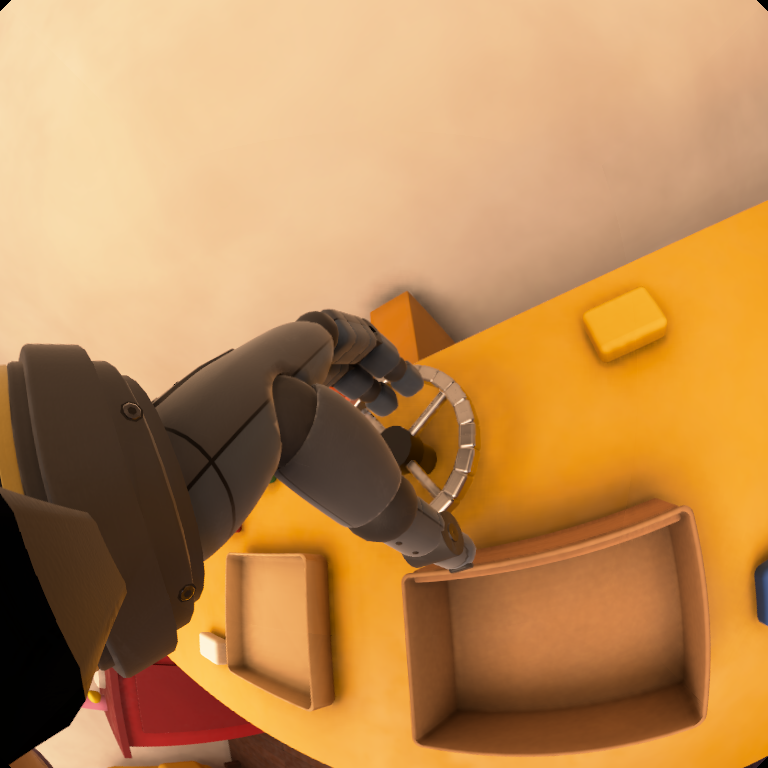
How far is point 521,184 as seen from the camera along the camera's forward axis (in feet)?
1.07

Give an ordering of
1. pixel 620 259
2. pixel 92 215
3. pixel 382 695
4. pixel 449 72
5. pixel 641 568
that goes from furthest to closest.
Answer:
pixel 620 259, pixel 92 215, pixel 449 72, pixel 382 695, pixel 641 568

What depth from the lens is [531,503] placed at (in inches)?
7.58

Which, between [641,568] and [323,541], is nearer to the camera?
[641,568]

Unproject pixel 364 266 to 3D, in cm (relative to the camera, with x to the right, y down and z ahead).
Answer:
(-2.8, -16.6, 43.4)

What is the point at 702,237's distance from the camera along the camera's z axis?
0.16 metres

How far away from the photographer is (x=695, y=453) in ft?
0.43

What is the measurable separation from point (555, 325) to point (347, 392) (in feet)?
0.59

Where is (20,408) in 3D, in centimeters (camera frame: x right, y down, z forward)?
(-4.7, 0.3, 2.2)

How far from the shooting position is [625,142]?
248 mm

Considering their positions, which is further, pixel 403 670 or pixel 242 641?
pixel 242 641

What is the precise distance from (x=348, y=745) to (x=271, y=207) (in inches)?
23.24

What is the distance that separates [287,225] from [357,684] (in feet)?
1.66

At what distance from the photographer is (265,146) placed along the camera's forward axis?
0.27 meters

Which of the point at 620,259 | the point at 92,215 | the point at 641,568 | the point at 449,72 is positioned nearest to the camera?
the point at 641,568

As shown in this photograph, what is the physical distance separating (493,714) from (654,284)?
33.7 cm

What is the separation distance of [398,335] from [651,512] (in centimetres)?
35.3

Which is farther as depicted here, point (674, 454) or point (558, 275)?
point (558, 275)

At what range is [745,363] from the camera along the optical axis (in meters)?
0.12

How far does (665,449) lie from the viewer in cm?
14.7

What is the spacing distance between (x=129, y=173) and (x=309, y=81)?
0.25 metres

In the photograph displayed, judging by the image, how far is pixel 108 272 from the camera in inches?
14.39

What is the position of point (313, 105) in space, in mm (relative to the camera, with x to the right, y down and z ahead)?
(-73, -289, 241)
